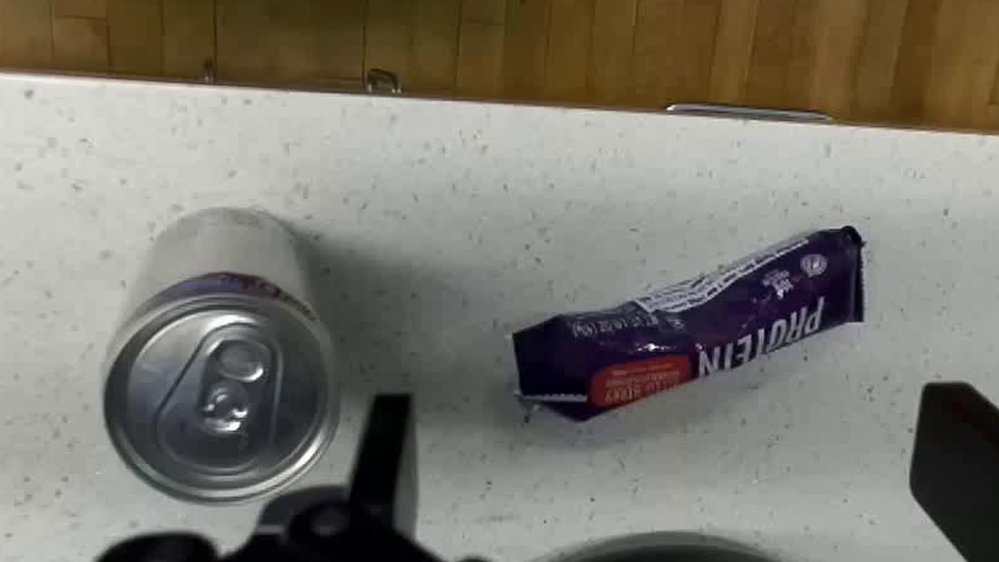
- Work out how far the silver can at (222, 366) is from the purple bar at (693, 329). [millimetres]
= 185
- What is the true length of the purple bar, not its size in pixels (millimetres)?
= 140
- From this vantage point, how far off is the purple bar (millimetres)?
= 342
